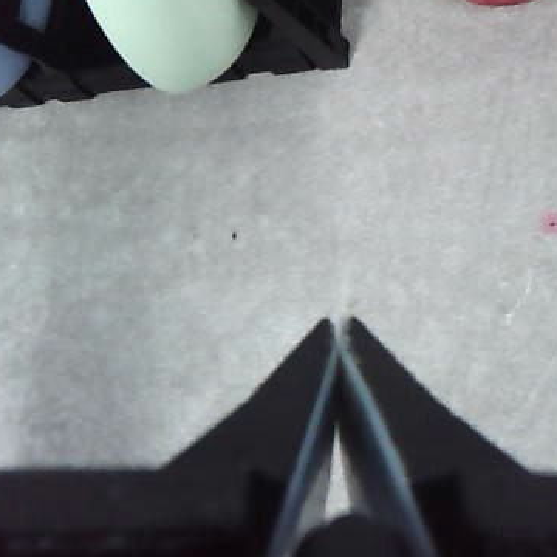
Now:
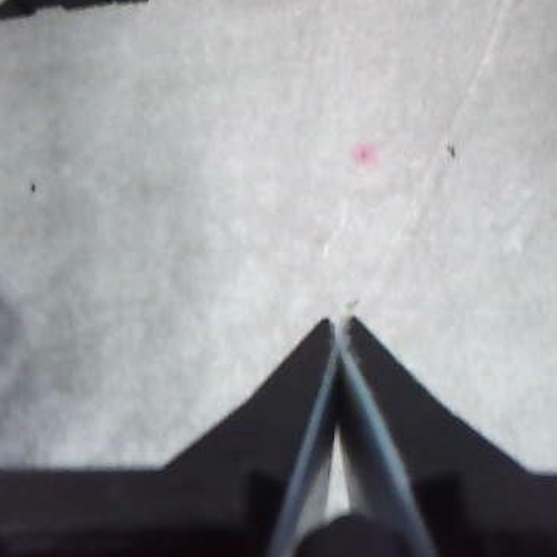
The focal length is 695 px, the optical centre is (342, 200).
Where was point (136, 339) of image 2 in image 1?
hidden
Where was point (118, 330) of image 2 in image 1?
hidden
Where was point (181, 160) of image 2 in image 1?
[369, 217]
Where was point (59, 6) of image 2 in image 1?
[268, 72]
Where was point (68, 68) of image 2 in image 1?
[271, 128]
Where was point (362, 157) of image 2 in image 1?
[551, 225]
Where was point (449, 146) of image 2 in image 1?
out of view
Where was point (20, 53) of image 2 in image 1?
[231, 112]
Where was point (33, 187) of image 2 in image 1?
[234, 235]
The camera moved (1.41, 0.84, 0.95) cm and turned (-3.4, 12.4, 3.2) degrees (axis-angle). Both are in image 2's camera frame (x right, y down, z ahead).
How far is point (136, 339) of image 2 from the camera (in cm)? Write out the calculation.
Same point in image 1: hidden, so can't triangulate
Depth ≈ 31.3 cm
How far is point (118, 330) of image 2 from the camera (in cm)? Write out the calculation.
Same point in image 1: hidden, so can't triangulate
Depth ≈ 31.5 cm
